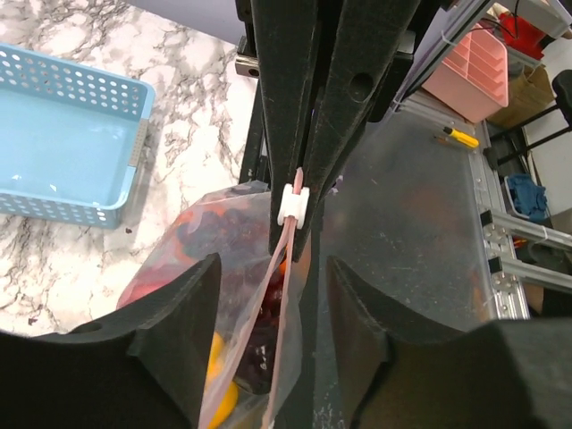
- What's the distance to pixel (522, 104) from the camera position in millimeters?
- 2355 millimeters
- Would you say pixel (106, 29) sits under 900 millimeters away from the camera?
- Yes
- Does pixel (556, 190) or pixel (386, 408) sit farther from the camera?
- Pixel (556, 190)
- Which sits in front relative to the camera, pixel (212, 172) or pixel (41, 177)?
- Pixel (41, 177)
